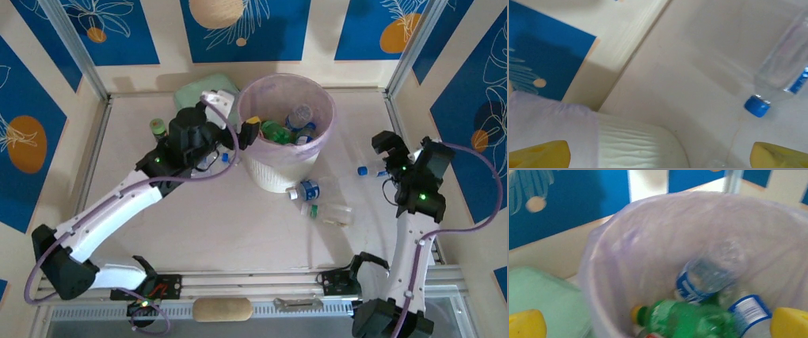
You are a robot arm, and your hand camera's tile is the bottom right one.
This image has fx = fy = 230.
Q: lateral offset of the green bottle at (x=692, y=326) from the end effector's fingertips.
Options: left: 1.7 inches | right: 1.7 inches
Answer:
right: 1.7 inches
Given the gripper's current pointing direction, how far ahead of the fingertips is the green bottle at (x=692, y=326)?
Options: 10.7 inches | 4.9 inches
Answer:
4.9 inches
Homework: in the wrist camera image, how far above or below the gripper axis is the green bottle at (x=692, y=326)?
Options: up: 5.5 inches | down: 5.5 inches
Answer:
down: 5.5 inches
